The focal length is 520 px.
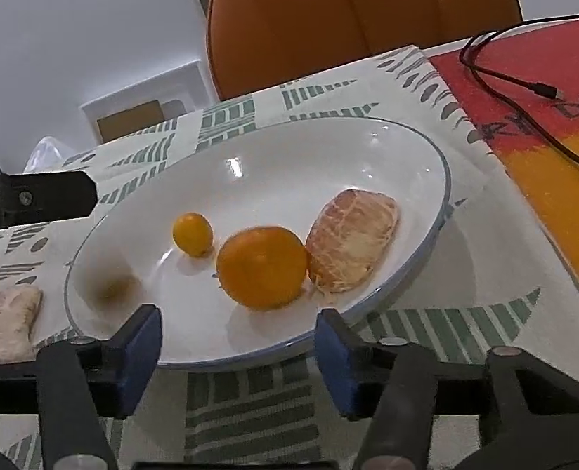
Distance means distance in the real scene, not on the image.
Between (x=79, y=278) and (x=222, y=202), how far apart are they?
109mm

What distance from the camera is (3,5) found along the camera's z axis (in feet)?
5.036

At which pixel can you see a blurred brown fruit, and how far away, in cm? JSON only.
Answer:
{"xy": [109, 286], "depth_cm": 27.7}

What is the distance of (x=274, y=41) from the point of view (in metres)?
0.722

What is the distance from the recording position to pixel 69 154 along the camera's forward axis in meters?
1.717

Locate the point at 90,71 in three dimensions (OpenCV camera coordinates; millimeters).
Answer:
(-700, -574, 1697)

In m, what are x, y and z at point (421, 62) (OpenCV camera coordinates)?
(0.117, -0.148, 0.430)

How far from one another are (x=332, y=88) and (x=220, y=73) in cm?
26.2

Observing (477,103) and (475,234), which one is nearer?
(475,234)

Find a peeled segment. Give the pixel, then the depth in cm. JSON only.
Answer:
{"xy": [353, 239], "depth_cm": 25.4}

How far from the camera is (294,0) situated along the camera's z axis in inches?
28.71

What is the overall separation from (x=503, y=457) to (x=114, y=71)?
1860mm

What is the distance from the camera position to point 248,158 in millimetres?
345

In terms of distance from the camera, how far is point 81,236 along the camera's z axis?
15.11 inches

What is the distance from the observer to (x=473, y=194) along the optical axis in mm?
262

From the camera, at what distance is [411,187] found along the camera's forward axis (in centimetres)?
26.7

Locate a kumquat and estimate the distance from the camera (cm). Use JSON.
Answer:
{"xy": [192, 233], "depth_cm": 30.1}

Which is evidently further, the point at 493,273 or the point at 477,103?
the point at 477,103

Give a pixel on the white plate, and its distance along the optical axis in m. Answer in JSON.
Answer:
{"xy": [424, 157], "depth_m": 0.266}

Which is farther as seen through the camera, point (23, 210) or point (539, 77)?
point (539, 77)

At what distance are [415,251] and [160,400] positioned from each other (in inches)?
5.14
